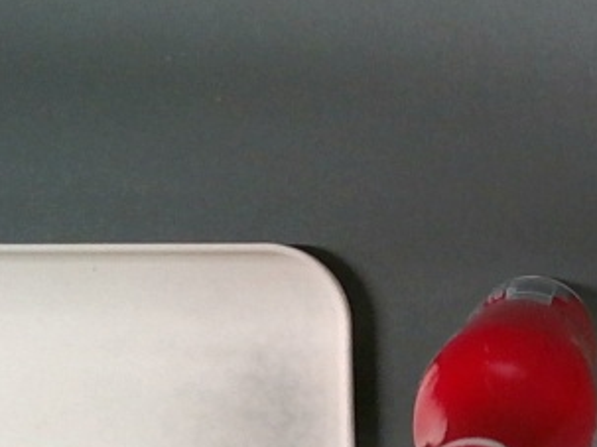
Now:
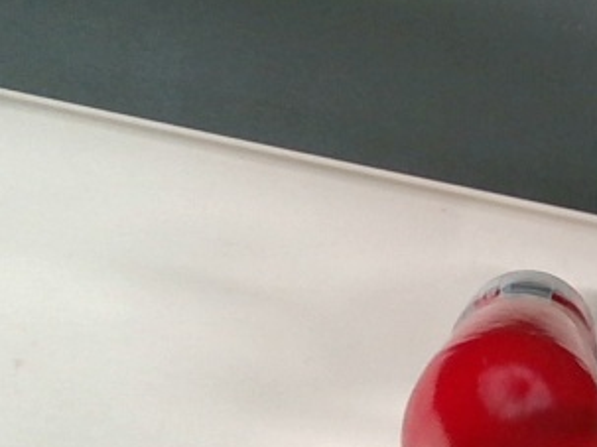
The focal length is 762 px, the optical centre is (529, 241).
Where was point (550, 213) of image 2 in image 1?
[197, 251]
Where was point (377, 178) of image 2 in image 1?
[22, 252]
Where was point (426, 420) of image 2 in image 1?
moved
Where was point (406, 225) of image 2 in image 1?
[63, 293]
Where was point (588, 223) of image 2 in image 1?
[237, 253]
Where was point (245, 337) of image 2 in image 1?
out of view
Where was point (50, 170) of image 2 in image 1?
out of view
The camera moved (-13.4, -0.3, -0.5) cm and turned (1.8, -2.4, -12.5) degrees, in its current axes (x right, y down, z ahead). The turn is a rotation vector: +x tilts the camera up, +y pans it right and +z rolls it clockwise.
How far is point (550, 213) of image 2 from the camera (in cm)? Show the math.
In image 1: (197, 251)
Lens distortion: small
Corrected for the turn = (197, 251) rotated by (-1.8, 2.4, 12.5) degrees = (237, 207)
Disparity in x = 237 − 550 = -313 px
Pixels from centre = 237 − 529 = -292 px
Depth = (focal length × move right − pixels from centre × move ahead) / disparity = (762 × (-13.4) − (-292) × (-0.5)) / (-313) = (-10210.8 − 146) / (-313) = -10356.8 / (-313) = 33.1 cm
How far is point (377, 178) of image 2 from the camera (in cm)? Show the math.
In image 1: (22, 252)
Lens distortion: small
Corrected for the turn = (22, 252) rotated by (-1.8, 2.4, 12.5) degrees = (74, 172)
Disparity in x = 74 − 377 = -303 px
Pixels from centre = 74 − 529 = -455 px
Depth = (focal length × move right − pixels from centre × move ahead) / disparity = (762 × (-13.4) − (-455) × (-0.5)) / (-303) = (-10210.8 − 227.5) / (-303) = -10438.3 / (-303) = 34.4 cm
